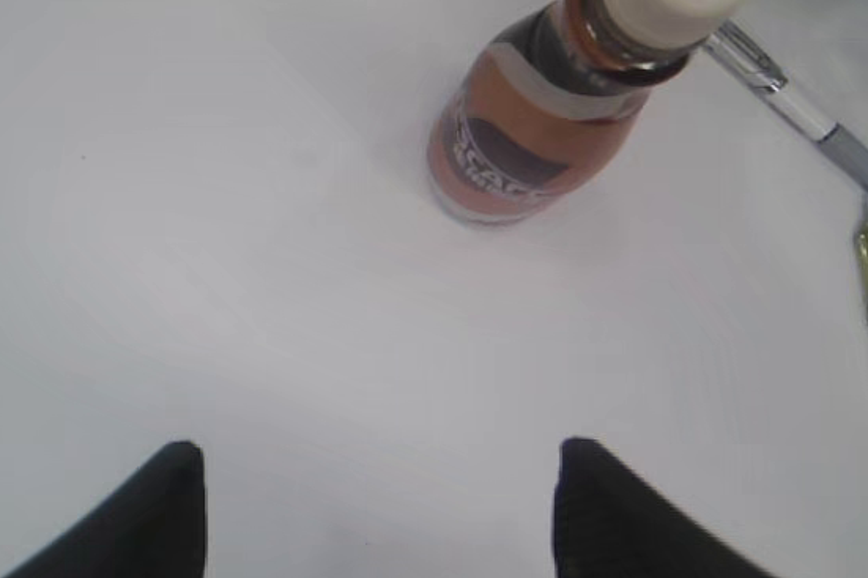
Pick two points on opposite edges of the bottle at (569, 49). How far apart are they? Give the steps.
Physical span ≈ 4.2 cm
Endpoints: (529, 16), (640, 108)
Apparent span = √((640 - 529)² + (108 - 16)²) = 144 px
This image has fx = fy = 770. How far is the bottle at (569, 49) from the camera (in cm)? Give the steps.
Depth = focal length × physical span / apparent span = 770 × 4.2 / 144 = 22.5 cm
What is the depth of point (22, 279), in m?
0.294
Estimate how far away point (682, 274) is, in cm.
33.4
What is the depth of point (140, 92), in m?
0.310
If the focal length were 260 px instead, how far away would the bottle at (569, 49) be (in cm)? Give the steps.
Depth = focal length × physical span / apparent span = 260 × 4.2 / 144 = 7.6 cm
